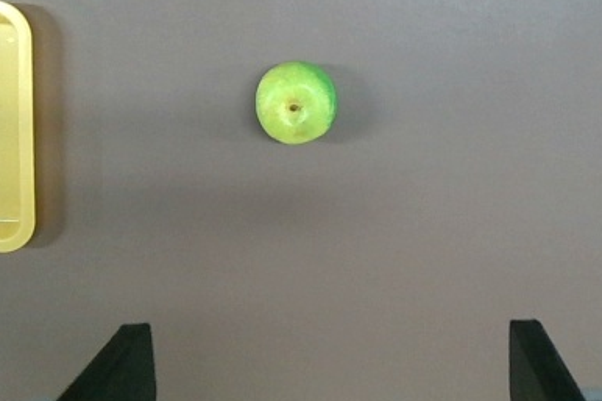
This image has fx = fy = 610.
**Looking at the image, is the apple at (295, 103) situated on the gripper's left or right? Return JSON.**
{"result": "left"}

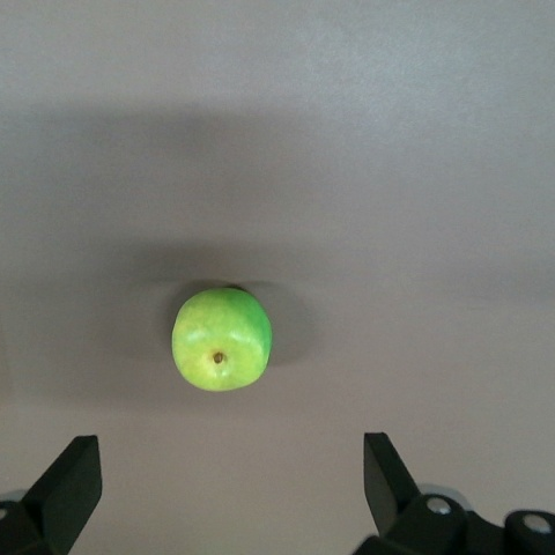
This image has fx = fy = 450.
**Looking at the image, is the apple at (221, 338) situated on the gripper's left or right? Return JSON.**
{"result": "left"}

